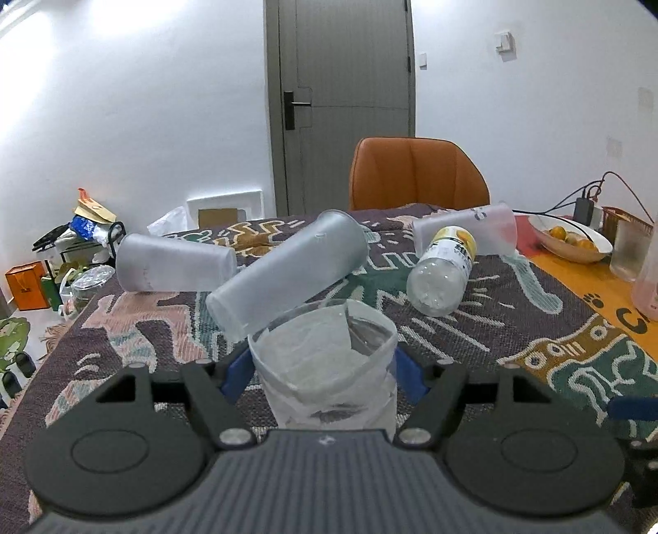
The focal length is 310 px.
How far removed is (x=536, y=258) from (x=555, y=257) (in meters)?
0.057

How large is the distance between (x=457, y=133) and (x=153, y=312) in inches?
59.44

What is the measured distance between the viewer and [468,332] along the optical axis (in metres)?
0.284

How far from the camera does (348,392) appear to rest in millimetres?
112

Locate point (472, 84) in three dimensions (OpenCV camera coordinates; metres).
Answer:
(0.669, -0.866, 1.080)

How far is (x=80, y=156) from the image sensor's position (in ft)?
4.384

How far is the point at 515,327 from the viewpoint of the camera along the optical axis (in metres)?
0.279

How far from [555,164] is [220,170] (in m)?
1.640

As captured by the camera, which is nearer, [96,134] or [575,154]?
[575,154]

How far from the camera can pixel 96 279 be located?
3.523 ft

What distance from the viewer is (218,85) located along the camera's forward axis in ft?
4.550

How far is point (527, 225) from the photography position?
1.947 feet

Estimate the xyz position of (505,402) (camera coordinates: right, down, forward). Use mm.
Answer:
(48, 34, 66)

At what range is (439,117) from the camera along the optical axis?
1.430m

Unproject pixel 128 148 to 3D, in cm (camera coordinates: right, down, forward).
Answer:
(-116.2, -74.3, 141.4)

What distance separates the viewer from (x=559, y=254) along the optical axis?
1.470 feet

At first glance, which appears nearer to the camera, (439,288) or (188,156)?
(439,288)

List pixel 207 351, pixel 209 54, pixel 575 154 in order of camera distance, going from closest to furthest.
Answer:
pixel 207 351 < pixel 575 154 < pixel 209 54

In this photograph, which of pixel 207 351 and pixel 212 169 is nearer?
pixel 207 351

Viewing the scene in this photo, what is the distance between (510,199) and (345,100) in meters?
1.083

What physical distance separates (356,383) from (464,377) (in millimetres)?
44

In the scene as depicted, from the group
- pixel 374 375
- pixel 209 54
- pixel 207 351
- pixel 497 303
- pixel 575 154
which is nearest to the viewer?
pixel 374 375

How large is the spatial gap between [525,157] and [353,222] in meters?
0.982
